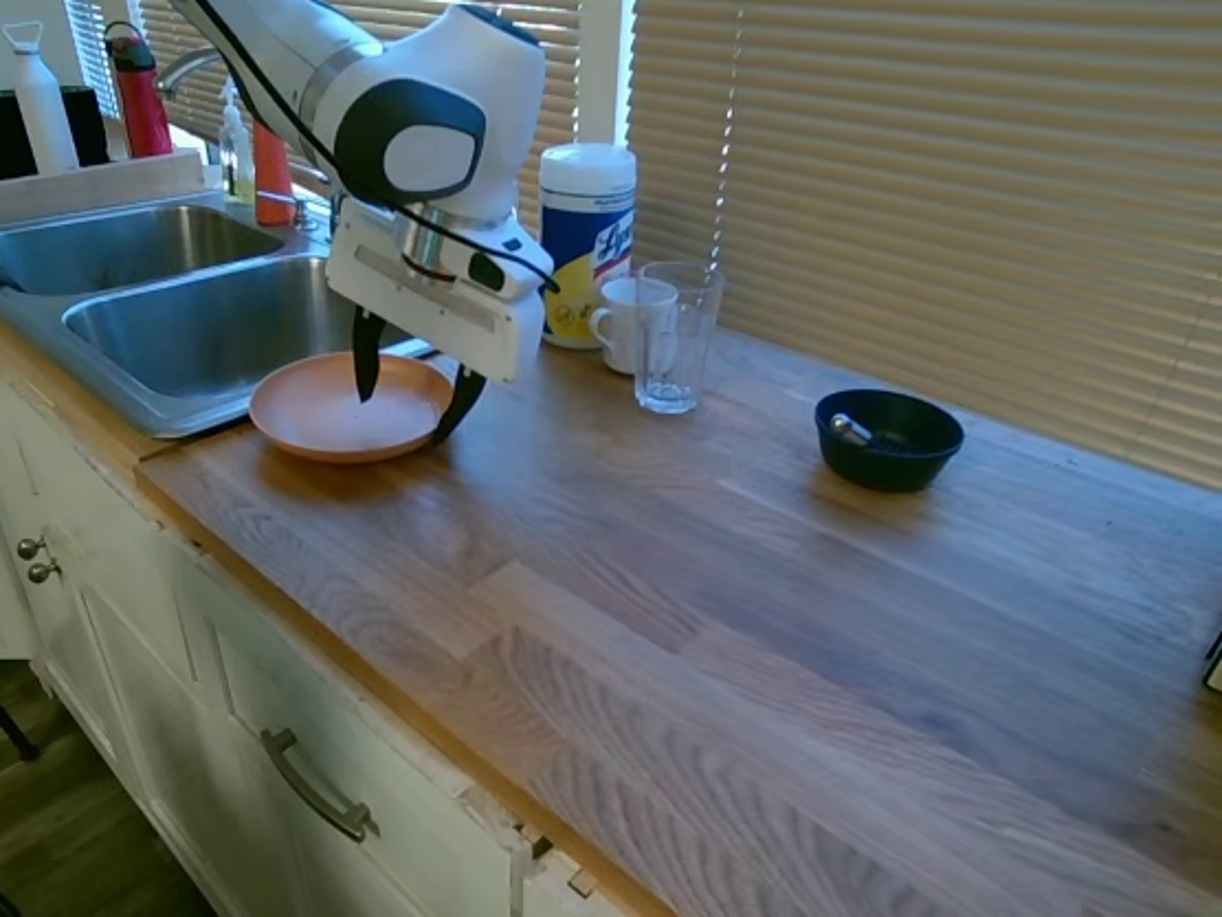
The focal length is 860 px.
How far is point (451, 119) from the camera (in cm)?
54.8
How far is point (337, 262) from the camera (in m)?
0.732
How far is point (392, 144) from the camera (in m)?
0.536
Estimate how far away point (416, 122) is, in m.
0.534
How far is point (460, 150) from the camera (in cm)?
56.8
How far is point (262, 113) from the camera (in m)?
0.601
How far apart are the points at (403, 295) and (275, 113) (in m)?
0.176
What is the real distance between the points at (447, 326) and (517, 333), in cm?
6.9
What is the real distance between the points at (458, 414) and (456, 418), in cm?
0.6
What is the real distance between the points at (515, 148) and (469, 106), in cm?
6.1
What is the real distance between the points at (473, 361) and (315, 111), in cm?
22.9
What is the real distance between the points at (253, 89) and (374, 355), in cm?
24.4
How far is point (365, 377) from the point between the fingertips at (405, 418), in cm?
5.2
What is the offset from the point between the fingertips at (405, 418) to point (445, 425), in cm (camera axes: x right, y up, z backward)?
3.9, -0.8, 3.5
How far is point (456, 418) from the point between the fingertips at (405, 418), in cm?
6.4
